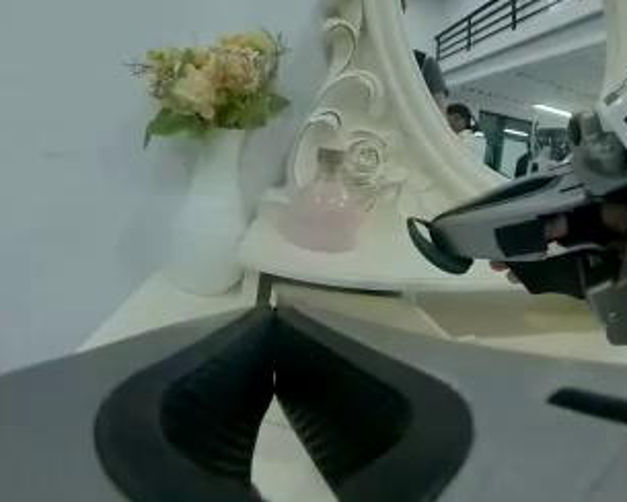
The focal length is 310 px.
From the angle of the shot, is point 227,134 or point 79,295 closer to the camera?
point 227,134

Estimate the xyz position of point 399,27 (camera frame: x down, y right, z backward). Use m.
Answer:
(-0.261, 0.116, -0.310)

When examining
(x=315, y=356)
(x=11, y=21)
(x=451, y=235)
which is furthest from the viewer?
(x=11, y=21)

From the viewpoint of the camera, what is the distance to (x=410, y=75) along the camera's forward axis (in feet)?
1.09

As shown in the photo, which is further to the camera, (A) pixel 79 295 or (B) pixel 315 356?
(A) pixel 79 295

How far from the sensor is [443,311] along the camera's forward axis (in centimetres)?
43.4

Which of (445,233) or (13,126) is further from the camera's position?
(13,126)

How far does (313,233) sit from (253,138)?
175 mm

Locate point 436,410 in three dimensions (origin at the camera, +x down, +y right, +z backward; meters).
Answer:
(0.031, 0.024, -0.059)

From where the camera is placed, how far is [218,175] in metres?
0.34

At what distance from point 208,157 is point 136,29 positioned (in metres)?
0.24

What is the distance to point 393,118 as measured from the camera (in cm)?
35.8

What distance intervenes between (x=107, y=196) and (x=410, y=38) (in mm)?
483

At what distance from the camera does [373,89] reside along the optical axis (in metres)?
0.34

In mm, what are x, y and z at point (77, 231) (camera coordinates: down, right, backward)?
(-11, -376, -420)

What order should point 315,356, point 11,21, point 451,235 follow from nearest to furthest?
1. point 315,356
2. point 451,235
3. point 11,21

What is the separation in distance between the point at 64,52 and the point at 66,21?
5.3 centimetres

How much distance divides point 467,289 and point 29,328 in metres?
0.73

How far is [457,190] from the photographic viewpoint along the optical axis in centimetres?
39.2

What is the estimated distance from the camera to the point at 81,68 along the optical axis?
329mm

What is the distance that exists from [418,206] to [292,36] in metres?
0.28

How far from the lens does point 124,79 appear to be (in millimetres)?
343

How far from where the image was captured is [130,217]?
41.8 centimetres
